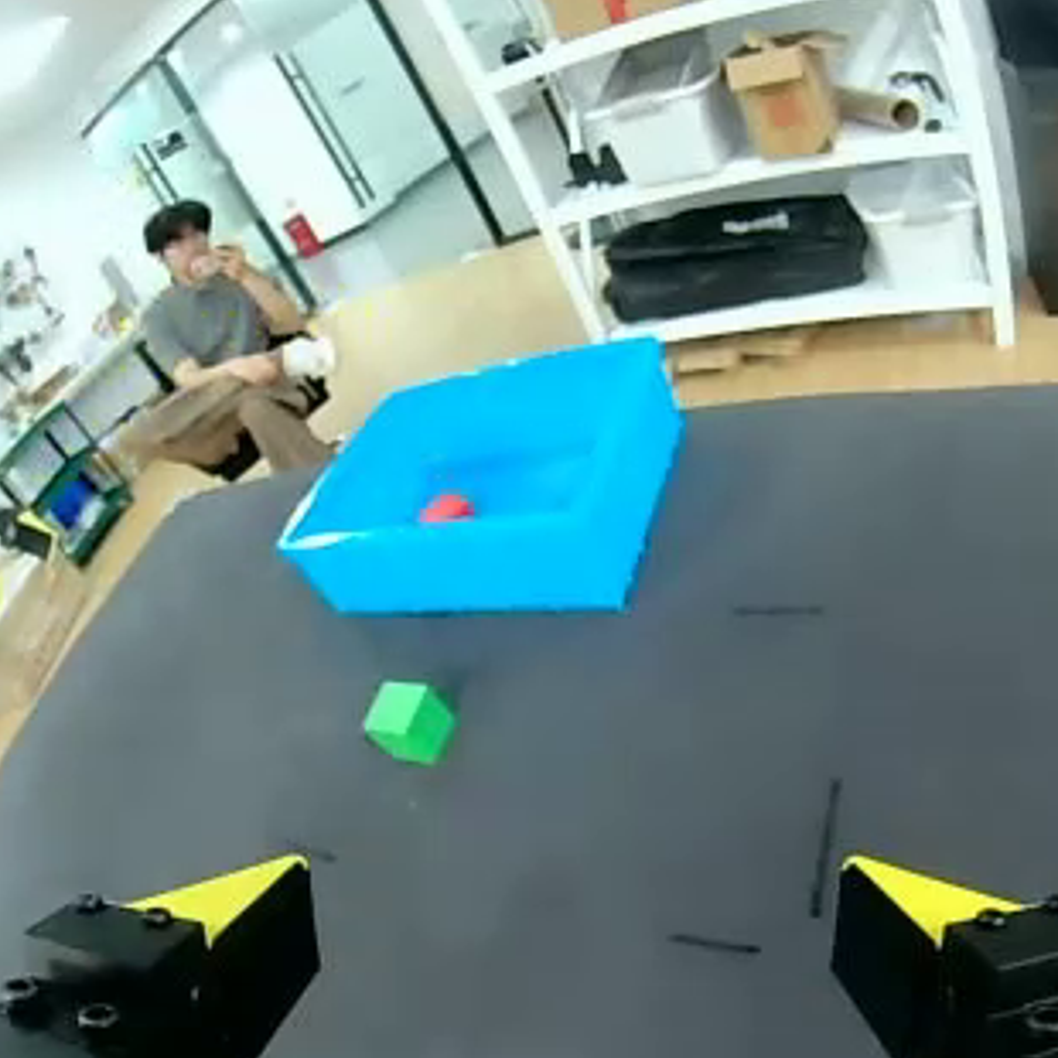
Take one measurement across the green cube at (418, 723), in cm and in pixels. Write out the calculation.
Actual size: about 4.5 cm
Edge pixels: (371, 708), (452, 735)
Size in the image = sqrt((452 - 371)^2 + (735 - 708)^2) = 85 px
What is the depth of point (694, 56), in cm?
127.5
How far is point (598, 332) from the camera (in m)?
1.91
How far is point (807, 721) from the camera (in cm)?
30.2
